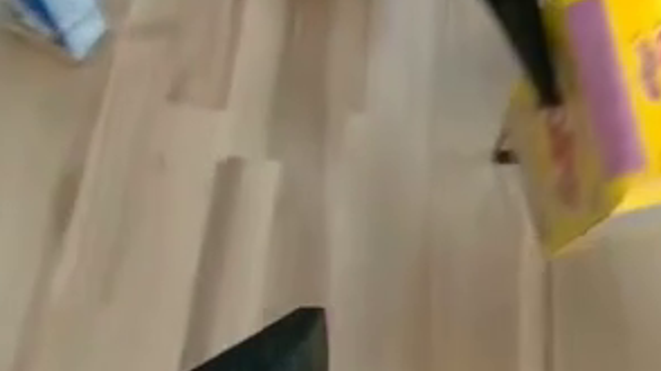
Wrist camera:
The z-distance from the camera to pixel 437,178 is 0.541m.
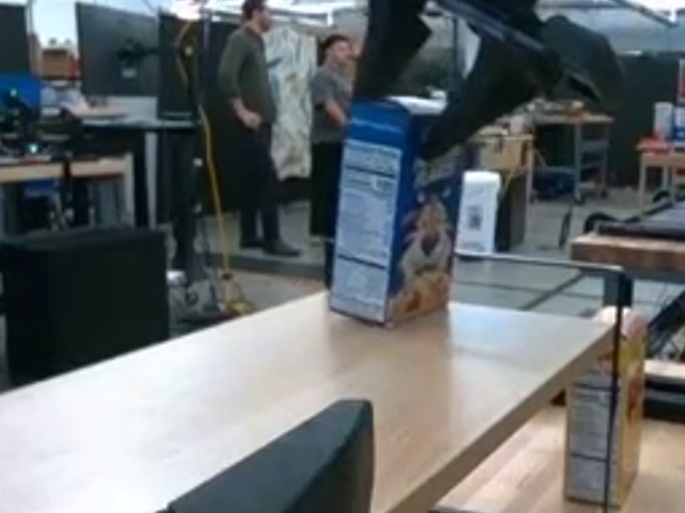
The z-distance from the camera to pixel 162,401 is 0.378m.
